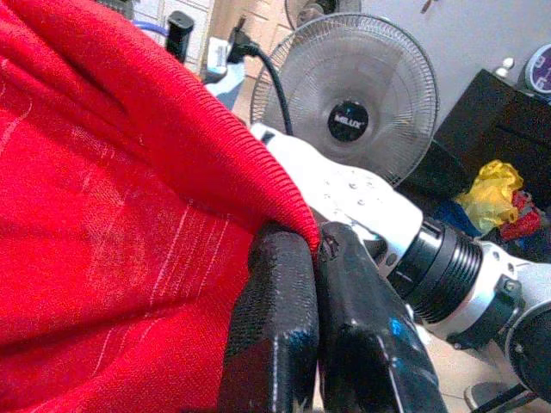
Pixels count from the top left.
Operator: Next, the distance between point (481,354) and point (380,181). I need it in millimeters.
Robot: 118 mm.
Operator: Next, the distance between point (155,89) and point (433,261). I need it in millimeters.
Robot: 166 mm.
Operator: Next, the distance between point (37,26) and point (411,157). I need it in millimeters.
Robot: 568 mm.
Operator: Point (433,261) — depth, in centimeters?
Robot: 19.0 cm.
